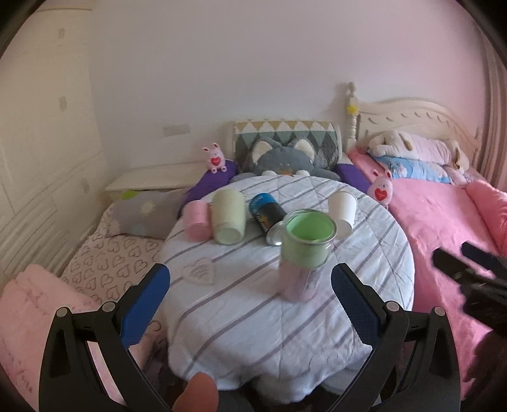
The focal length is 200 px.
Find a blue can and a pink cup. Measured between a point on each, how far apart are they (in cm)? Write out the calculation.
Blue can: at (268, 213), depth ≈ 37.6 cm
Pink cup: at (196, 212), depth ≈ 39.4 cm
Offset across the image ≈ 14.7 cm
Depth offset = 39.4 − 37.6 = 1.8 cm
Straight-line distance = √(offset across the image² + depth offset²) = √(14.7² + 1.8²) = 14.8 cm
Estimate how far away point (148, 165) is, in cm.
160.8
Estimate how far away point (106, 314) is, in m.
0.06
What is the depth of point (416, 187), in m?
0.80
